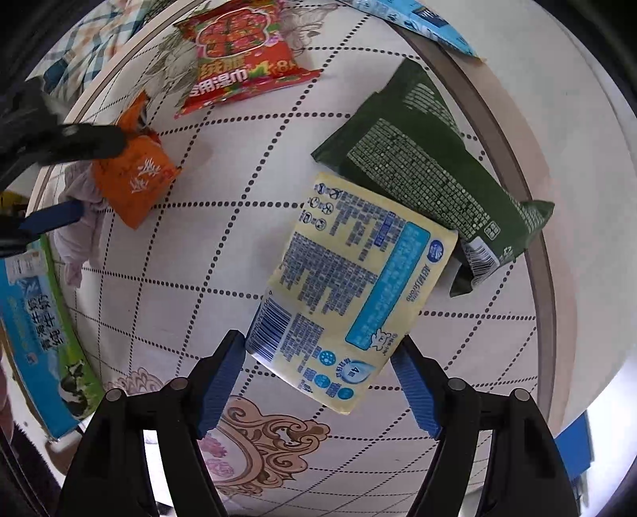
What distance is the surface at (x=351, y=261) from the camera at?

approx. 9.1 centimeters

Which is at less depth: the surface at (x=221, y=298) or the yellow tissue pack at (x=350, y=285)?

the yellow tissue pack at (x=350, y=285)

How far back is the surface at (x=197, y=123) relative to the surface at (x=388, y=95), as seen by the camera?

approx. 2.1 centimeters

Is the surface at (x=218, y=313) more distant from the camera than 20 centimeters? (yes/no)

no

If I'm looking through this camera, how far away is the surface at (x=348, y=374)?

approx. 9.8 centimeters

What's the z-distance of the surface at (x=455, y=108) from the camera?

approx. 10.7 centimeters

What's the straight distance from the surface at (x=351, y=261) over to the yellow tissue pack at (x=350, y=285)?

approx. 0.9 centimeters

